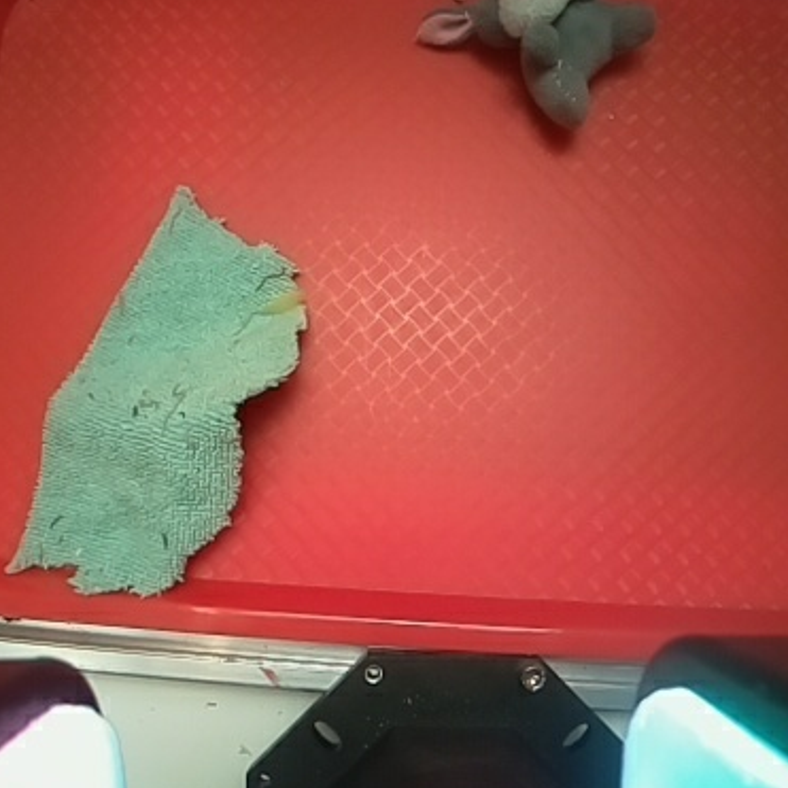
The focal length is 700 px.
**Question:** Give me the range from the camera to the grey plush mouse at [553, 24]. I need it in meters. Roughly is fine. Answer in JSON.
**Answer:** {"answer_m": 0.26}

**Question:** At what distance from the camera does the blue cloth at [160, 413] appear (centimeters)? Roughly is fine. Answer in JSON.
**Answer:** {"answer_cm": 24}

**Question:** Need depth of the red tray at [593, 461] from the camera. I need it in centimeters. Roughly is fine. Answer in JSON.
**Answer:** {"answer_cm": 27}

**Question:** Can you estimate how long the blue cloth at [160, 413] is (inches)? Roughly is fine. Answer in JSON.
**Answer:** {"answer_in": 6}

